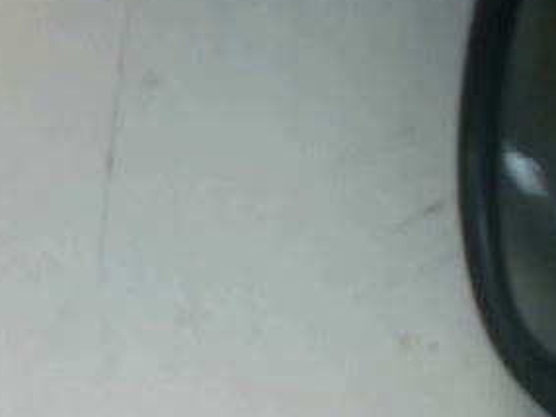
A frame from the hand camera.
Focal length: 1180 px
The camera depth at the spot at pixel [449, 28] is 5.3 inches.
Measured point to point, the spot at pixel [287, 277] and the spot at pixel [476, 289] are 0.9 inches apart.
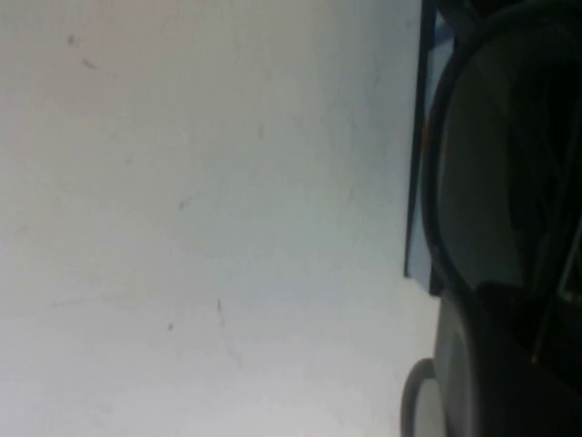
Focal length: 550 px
The camera depth at the spot at pixel [161, 213] is 9.7 inches.
Measured point to point, the spot at pixel [38, 172] and the spot at pixel [167, 180] are 2.2 inches apart.
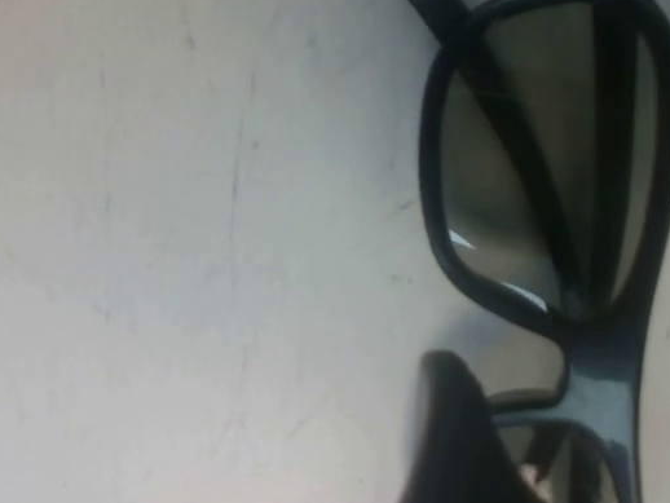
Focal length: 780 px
The camera depth at the spot at pixel [355, 281] is 7.0 inches.
Measured point to point, the spot at pixel [355, 281] and the spot at pixel [64, 79] are 3.0 inches apart.
